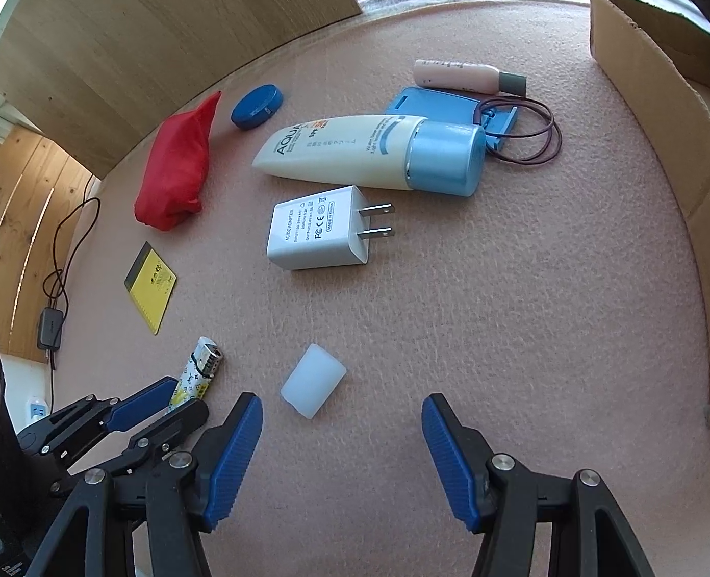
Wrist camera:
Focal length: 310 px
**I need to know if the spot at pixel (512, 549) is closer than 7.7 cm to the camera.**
Yes.

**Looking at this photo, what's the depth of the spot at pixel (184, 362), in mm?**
Approx. 183 mm.

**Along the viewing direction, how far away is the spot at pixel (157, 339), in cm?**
Approx. 20.3 cm.

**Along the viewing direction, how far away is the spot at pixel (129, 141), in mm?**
Approx. 372 mm.

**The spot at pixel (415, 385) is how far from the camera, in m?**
Approx. 0.124 m.

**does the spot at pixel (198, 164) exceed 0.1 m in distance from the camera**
Yes.

